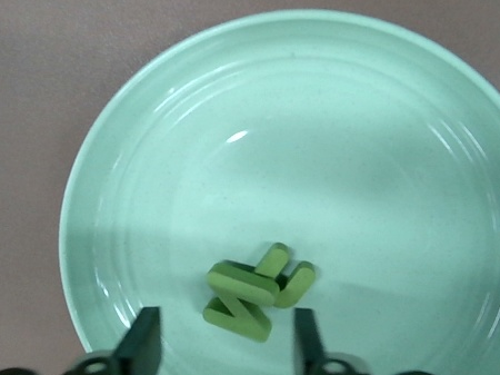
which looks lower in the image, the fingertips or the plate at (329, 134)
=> The fingertips
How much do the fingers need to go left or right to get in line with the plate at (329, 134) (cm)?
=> 4.2 cm right
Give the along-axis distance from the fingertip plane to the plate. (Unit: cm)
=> 2.3 cm
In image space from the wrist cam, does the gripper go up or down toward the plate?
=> Up
